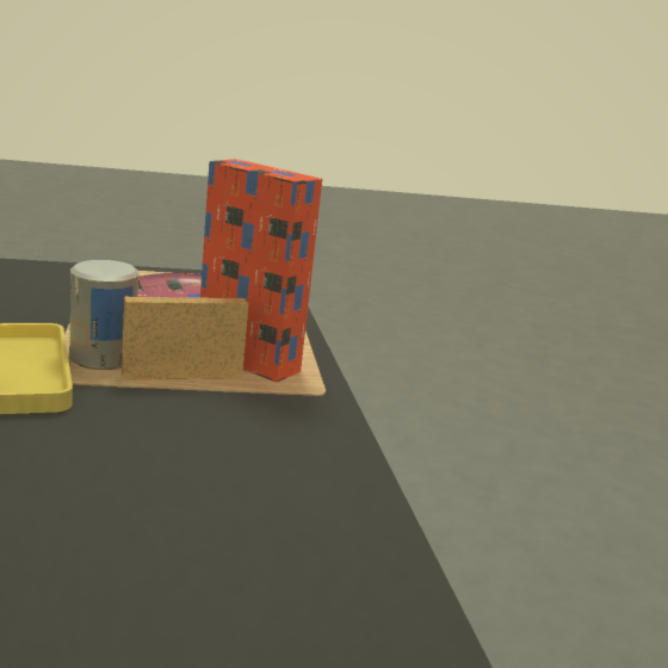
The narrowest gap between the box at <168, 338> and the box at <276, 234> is 0.9 cm.
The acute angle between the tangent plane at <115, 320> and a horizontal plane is 90 degrees.
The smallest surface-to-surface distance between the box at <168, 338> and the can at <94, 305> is 1.1 cm.
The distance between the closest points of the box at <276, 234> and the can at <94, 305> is 7.7 cm.
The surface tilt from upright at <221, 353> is 0 degrees.
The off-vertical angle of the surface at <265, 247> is 0 degrees.
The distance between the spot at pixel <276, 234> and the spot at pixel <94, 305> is 21.3 cm.
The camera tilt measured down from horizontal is 20 degrees.
